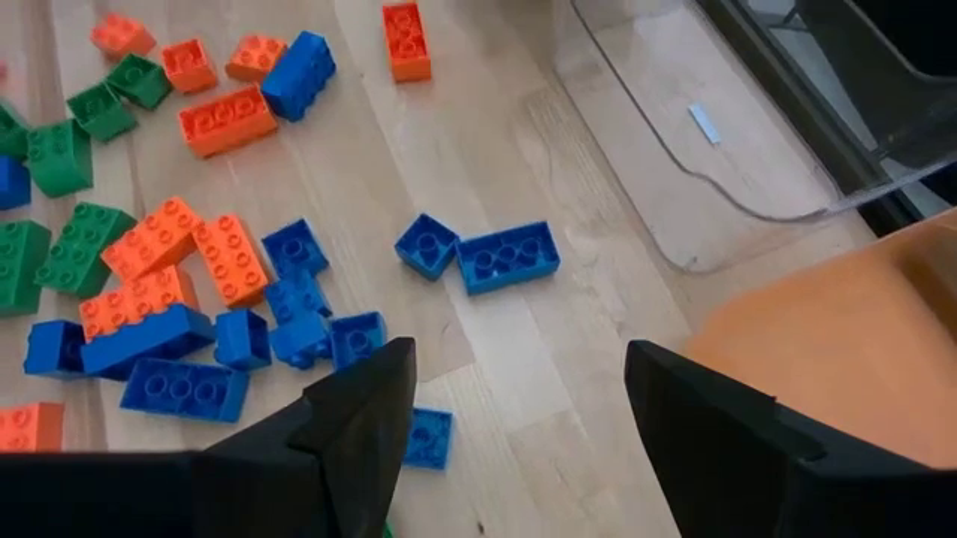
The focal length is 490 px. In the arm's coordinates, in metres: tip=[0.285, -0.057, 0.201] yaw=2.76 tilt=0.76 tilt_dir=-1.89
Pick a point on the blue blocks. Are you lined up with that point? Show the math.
Blue blocks: pixel (486, 254)
Where the gripper would land if lowered straight down: (520, 431)
Error right in the picture ≈ -0.020 m
Error up in the picture ≈ 0.111 m
Picture right, in the arm's axes = (cos(yaw), sin(yaw)) = (cos(2.76), sin(2.76)) = (-0.928, 0.372)
Picture up, in the arm's axes = (-sin(yaw), cos(yaw)) = (-0.372, -0.928)
Move = error right · picture right + error up · picture up = -0.020 · (-0.928, 0.372) + 0.111 · (-0.372, -0.928) = (-0.023, -0.110) m
Goal = tip + move = (0.285, -0.057) + (-0.023, -0.110) = (0.262, -0.167) m
Length of the move = √((-0.023)² + (-0.110)²) = 0.112 m
Lined up (within 0.02 m)? 0.112 ≥ 0.02, so no
